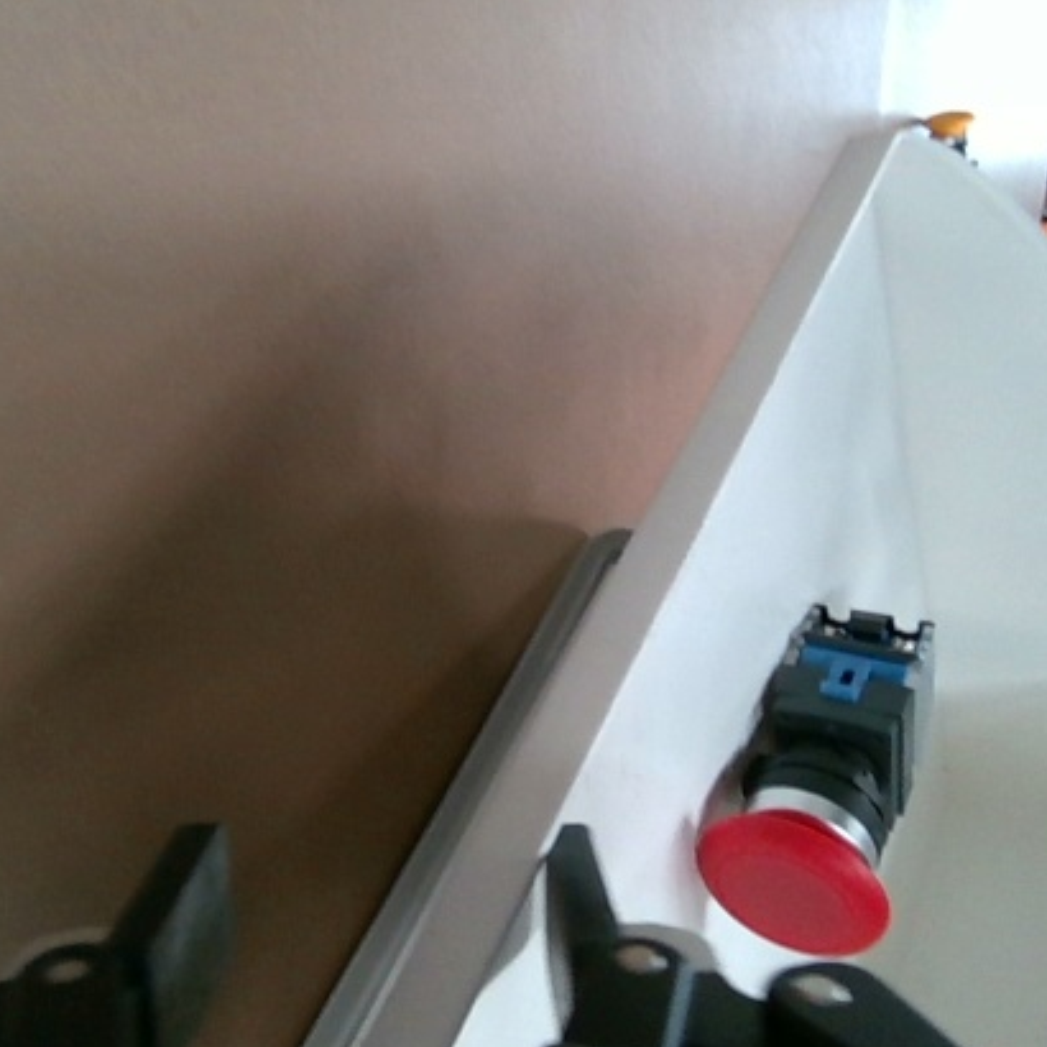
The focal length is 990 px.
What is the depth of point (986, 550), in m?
0.342
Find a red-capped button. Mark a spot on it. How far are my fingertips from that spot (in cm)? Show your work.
Where the fingertips would meet: pixel (387, 873), depth ≈ 16.4 cm
Red-capped button: pixel (780, 869), depth ≈ 20.7 cm
Ahead = object depth − fingertip depth = 20.7 − 16.4 = 4.3 cm
Right of the fingertips ≈ 8.0 cm
Down from the fingertips ≈ 1.6 cm
Total distance = √(ahead² + right² + down²) = √(4.3² + 8.0² + 1.6²) = 9.2 cm
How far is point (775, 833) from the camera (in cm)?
20.7
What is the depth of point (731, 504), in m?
0.208
